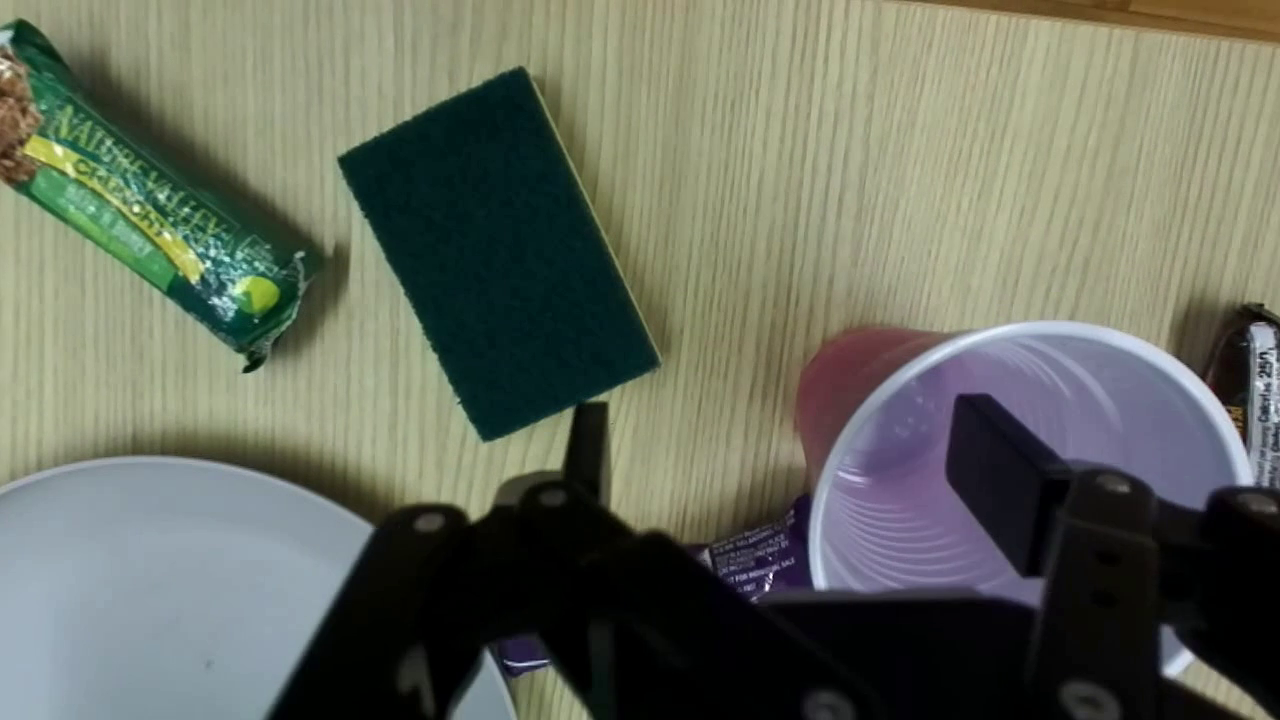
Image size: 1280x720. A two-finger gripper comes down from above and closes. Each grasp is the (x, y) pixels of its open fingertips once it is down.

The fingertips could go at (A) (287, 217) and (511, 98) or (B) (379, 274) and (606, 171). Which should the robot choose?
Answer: B

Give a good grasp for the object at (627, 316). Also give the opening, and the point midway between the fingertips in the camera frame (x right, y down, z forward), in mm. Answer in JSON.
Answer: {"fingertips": [[398, 314], [625, 207]], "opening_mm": 90, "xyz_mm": [-48, -35, 261]}

